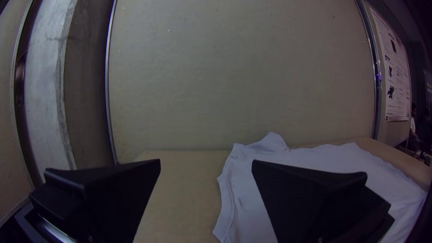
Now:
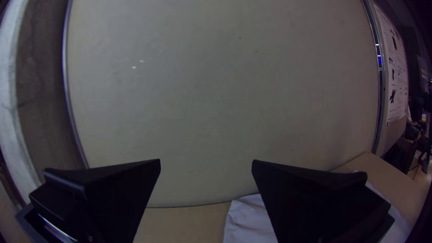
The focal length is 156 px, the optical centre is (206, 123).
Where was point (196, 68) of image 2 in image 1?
[214, 27]
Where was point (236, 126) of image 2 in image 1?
[240, 71]
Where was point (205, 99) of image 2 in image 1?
[219, 48]
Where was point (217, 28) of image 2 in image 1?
[231, 5]
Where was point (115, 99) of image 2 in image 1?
[150, 42]
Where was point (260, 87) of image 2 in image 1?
[260, 46]
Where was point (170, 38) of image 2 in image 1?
[198, 7]
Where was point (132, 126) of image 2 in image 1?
[159, 62]
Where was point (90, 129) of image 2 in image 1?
[121, 65]
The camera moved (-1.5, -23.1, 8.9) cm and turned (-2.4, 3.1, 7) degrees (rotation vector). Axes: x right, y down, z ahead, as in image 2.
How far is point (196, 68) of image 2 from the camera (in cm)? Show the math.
Match in image 1: (214, 27)
Lens distortion: too large to triangulate
Depth ≈ 39.2 cm
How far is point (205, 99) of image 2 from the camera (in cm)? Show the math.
Match in image 1: (219, 48)
Lens distortion: too large to triangulate
Depth ≈ 41.5 cm
